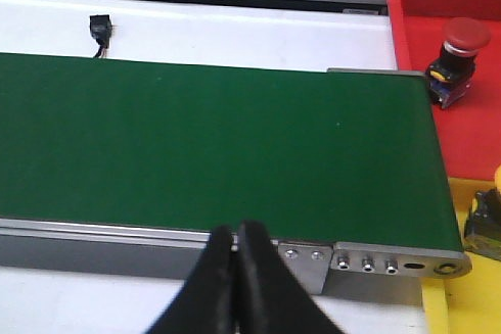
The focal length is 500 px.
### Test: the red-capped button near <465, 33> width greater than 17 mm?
Yes.

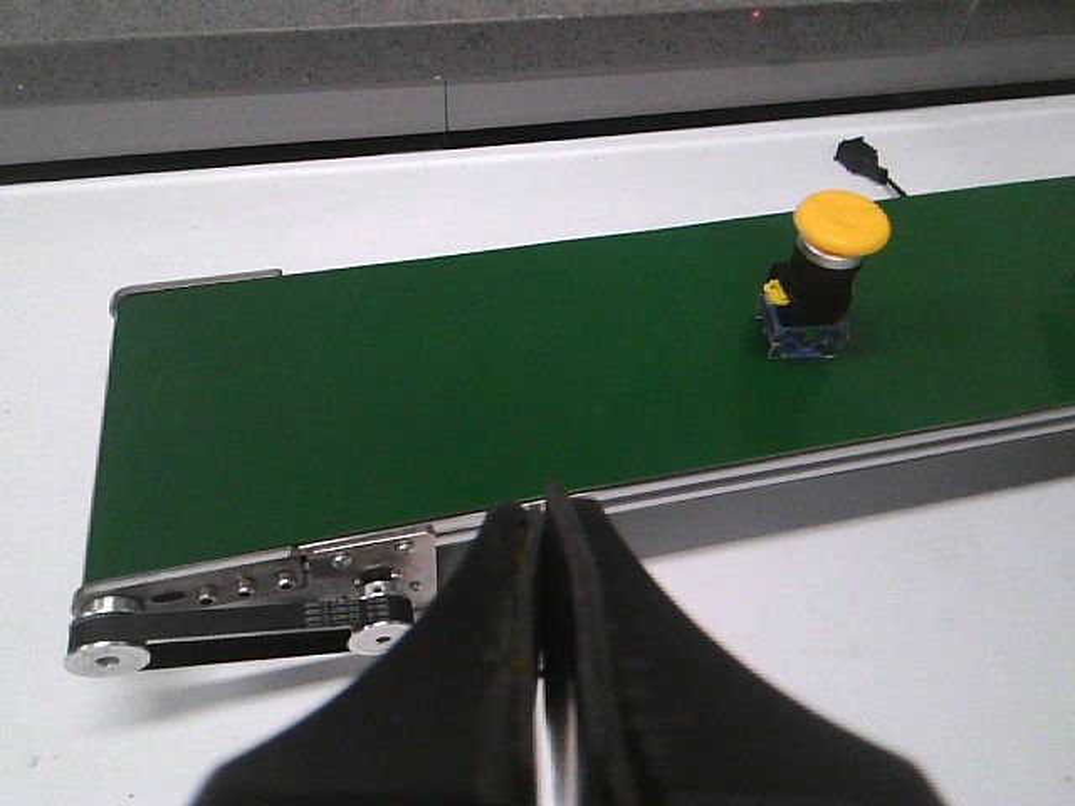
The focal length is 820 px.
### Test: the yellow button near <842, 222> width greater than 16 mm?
Yes.

